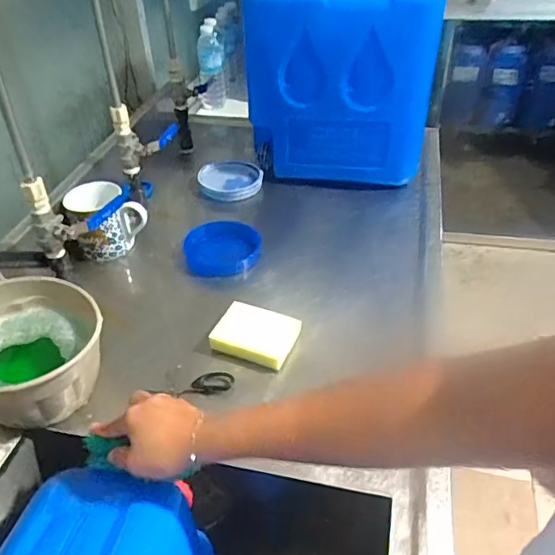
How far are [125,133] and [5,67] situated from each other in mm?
188

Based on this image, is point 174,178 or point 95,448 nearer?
point 95,448

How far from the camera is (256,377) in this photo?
67.6cm

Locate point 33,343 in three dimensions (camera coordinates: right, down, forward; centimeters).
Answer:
(-29.6, 8.0, 64.2)

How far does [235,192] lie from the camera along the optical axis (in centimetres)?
99.7

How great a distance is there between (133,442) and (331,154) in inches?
25.93

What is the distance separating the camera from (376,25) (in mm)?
872

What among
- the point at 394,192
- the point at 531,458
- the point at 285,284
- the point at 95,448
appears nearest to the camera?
the point at 531,458

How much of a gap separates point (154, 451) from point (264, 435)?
109 millimetres

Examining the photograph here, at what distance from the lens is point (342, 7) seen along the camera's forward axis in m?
0.849

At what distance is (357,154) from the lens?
3.171 feet

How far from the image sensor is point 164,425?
1.613 ft

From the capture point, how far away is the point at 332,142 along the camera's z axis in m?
0.955

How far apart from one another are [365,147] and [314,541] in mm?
667

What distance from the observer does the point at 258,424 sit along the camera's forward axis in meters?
0.444

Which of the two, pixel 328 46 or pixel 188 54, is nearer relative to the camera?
pixel 328 46

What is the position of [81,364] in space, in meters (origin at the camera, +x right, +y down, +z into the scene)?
(-0.229, 0.102, 0.617)

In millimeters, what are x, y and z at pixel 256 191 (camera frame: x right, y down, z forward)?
(-41, -164, 1006)

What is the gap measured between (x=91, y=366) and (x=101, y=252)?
0.274m

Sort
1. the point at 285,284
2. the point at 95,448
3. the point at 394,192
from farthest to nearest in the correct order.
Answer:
1. the point at 394,192
2. the point at 285,284
3. the point at 95,448

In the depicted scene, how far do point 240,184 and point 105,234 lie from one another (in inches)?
11.75

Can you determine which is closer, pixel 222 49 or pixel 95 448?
pixel 95 448

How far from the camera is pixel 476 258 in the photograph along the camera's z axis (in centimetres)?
220.3
